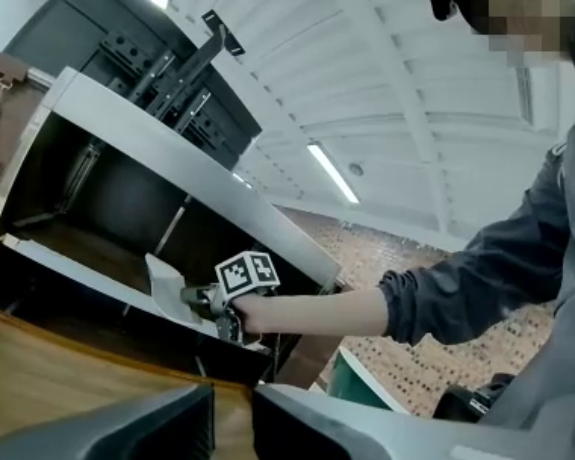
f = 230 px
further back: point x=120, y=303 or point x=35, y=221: Point x=120, y=303.
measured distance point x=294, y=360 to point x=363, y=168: 3.7 metres.
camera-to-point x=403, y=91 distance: 2.3 metres.
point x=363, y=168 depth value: 3.9 metres.
